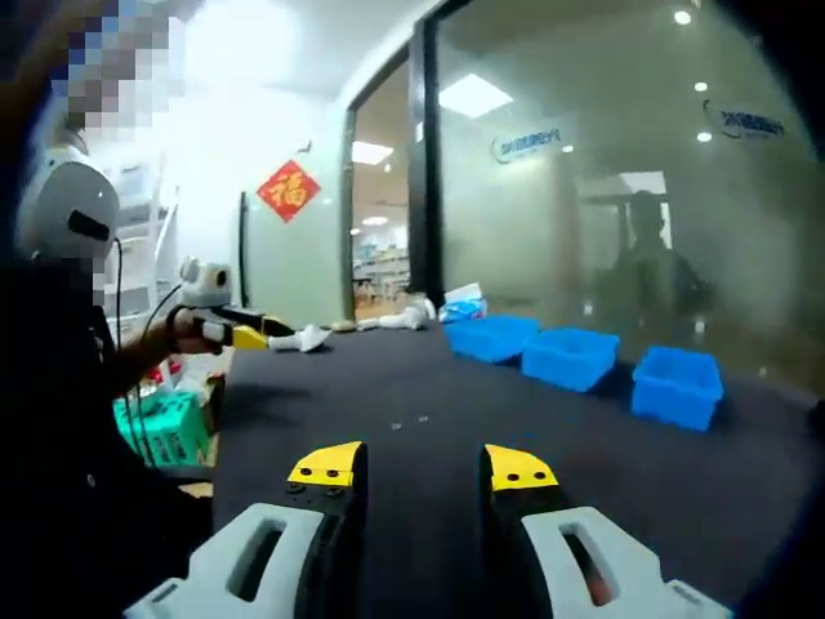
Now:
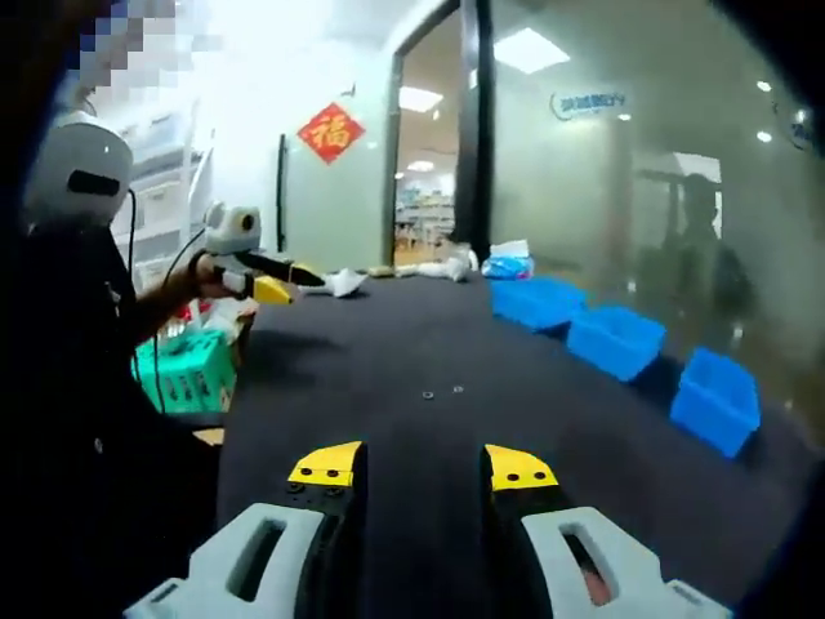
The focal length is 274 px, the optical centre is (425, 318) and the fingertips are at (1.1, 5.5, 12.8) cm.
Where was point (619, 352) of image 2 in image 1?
[575, 367]
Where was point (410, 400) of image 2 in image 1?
[382, 431]
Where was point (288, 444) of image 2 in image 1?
[270, 474]
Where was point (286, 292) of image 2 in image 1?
[263, 338]
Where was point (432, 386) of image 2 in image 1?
[400, 418]
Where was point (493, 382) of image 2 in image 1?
[455, 409]
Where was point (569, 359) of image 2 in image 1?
[526, 382]
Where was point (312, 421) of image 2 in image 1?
[291, 454]
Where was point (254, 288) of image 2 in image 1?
[233, 336]
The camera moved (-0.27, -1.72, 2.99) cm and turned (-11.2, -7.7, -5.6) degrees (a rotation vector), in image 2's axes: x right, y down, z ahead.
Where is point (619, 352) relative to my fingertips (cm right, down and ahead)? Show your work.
Same point in image 1: (575, 367)
Lens distortion: too large to triangulate
Depth ~ 26.8 cm
Right of the camera ~ 23.5 cm
Down from the camera ~ 4.2 cm
From the fingertips = (right, down, depth) - fingertips = (23.5, 4.2, 26.8) - (1.1, 5.5, 12.8) = (22.4, -1.3, 14.0) cm
Would closing now pinch that exact spot? no
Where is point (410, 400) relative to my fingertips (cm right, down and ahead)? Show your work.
Same point in image 1: (382, 431)
Lens distortion: too large to triangulate
Depth ~ 24.4 cm
Right of the camera ~ -1.3 cm
Down from the camera ~ 7.6 cm
From the fingertips = (right, down, depth) - fingertips = (-1.3, 7.6, 24.4) - (1.1, 5.5, 12.8) = (-2.4, 2.1, 11.6) cm
Would closing now pinch that exact spot? no
